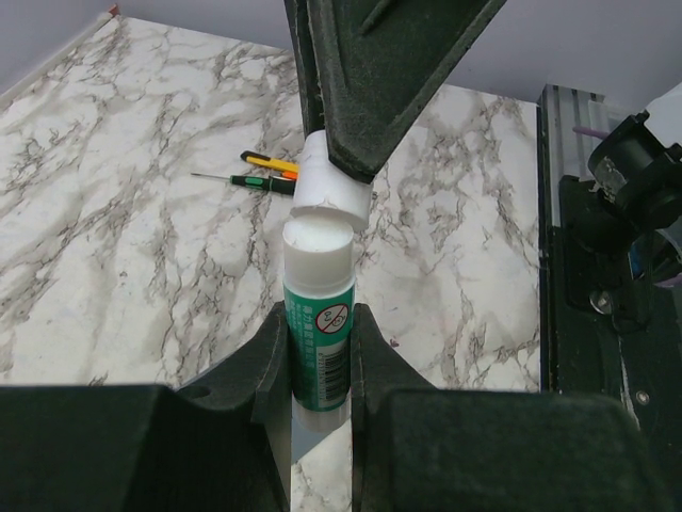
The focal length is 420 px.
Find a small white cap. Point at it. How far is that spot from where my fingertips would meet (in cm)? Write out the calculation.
Where the fingertips would meet: pixel (325, 314), depth ~ 14.9 cm
Small white cap: pixel (325, 189), depth ~ 9.8 cm
Forward = object depth - fingertip depth = 9.8 - 14.9 = -5.1 cm
Right of the fingertips ~ 0.2 cm
Down from the fingertips ~ -3.6 cm
Total distance = sqrt(forward**2 + right**2 + down**2) = sqrt((-5.1)**2 + 0.2**2 + (-3.6)**2) = 6.2 cm
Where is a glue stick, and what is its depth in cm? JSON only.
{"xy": [318, 242], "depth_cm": 9.8}
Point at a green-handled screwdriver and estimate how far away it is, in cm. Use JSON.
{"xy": [280, 186], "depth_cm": 48.6}
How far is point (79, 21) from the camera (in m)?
0.67
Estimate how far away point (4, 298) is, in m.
0.39
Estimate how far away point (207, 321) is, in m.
0.40
